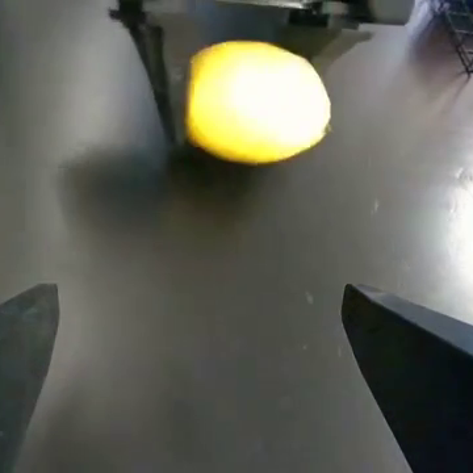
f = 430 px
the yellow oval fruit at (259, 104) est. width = 0.074 m.
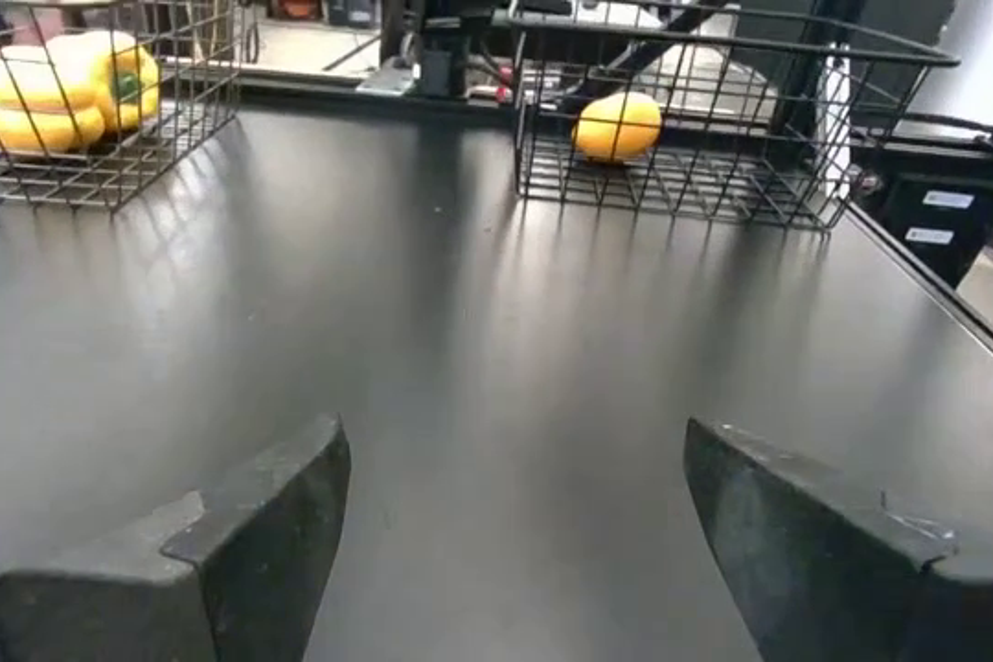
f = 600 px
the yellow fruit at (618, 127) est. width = 0.067 m.
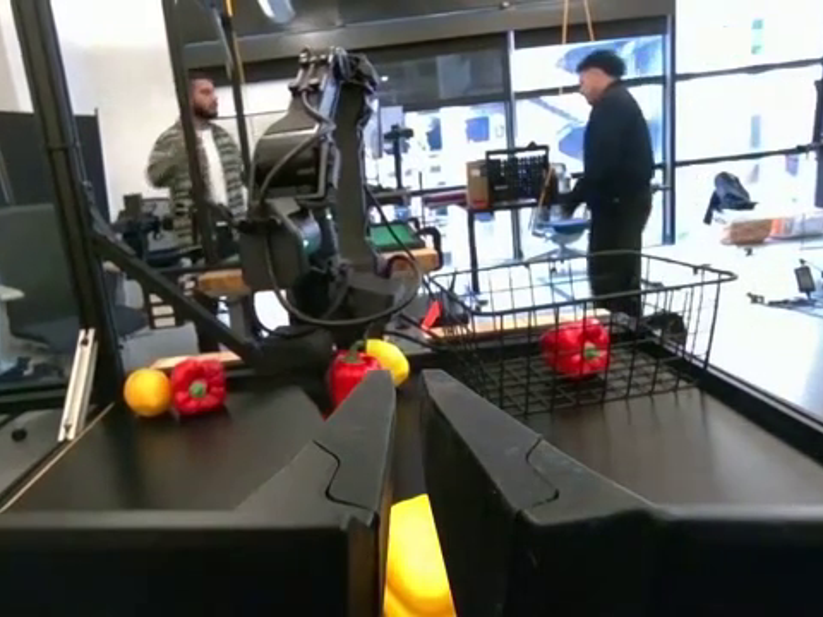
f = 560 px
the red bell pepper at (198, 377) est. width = 0.064 m.
